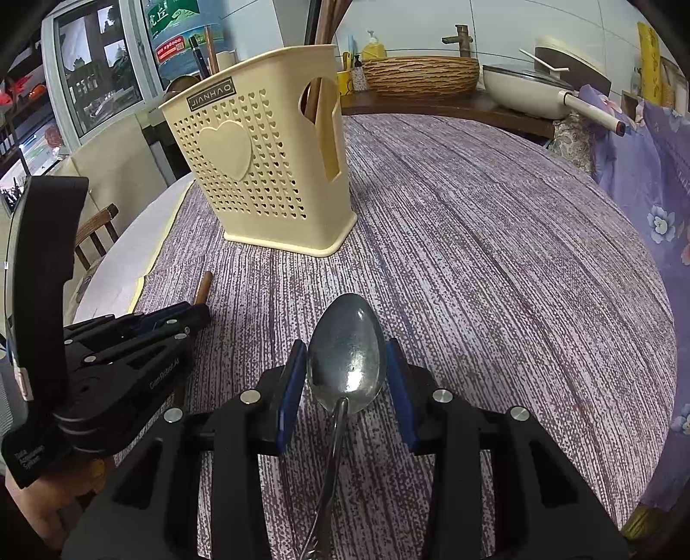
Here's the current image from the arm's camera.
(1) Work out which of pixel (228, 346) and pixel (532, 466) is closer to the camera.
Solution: Pixel (532, 466)
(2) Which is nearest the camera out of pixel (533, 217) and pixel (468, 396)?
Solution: Pixel (468, 396)
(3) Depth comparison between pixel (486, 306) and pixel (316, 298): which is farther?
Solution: Pixel (316, 298)
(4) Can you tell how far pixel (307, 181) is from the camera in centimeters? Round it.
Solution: Around 16 cm
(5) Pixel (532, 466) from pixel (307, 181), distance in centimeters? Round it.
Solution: Around 18 cm
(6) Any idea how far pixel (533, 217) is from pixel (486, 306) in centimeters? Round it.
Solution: Around 13 cm
